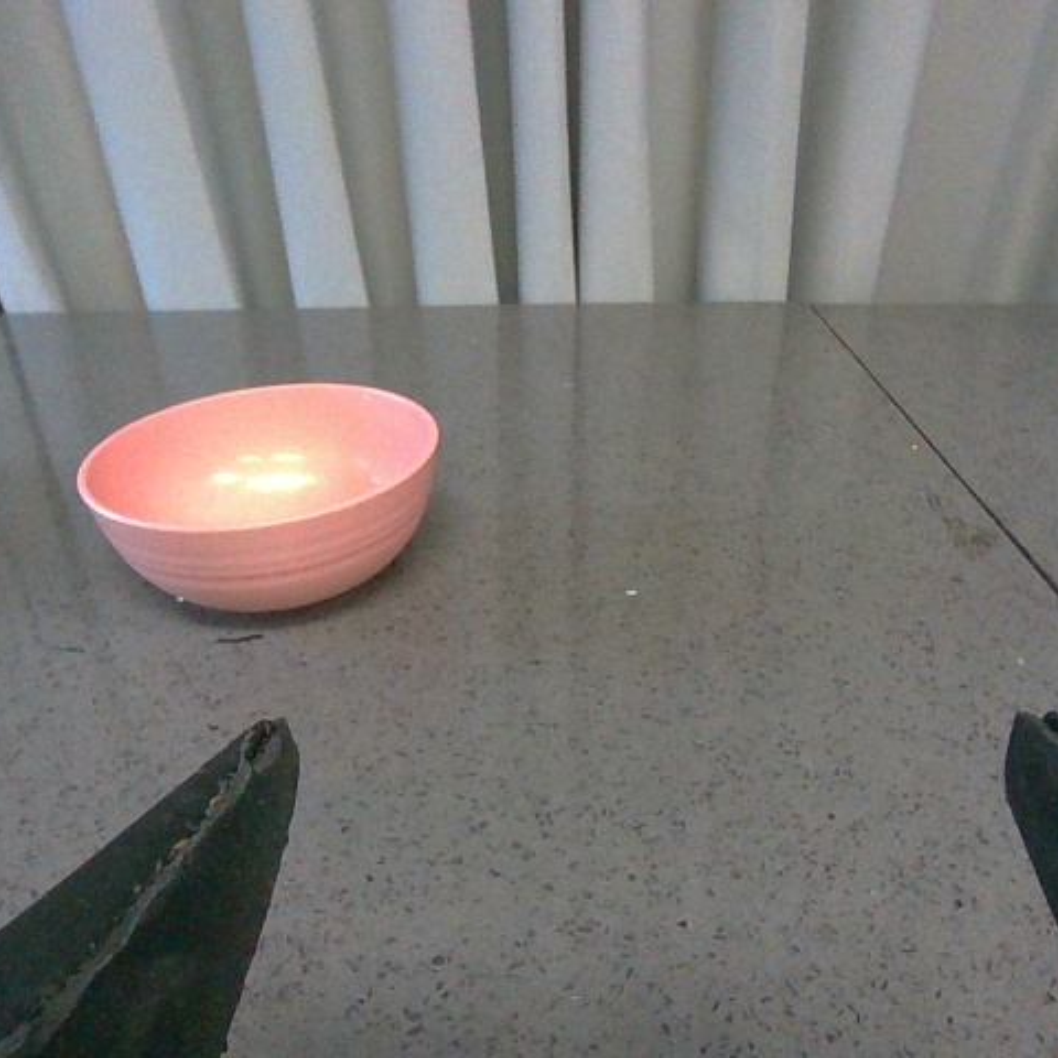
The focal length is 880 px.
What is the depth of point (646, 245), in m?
0.708
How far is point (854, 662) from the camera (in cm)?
31.1
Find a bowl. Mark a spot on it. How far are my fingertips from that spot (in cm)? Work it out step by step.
Where the fingertips would meet: at (623, 736), depth: about 10.0 cm
Bowl: at (267, 497), depth: about 39.7 cm
Forward = object depth - fingertip depth = 39.7 - 10.0 = 29.7 cm
Right of the fingertips: about -13.8 cm
Down from the fingertips: about -4.2 cm
Straight-line distance = sqrt(forward^2 + right^2 + down^2) = sqrt(29.7^2 + (-13.8)^2 + (-4.2)^2) = 33.0 cm
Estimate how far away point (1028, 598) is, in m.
0.344
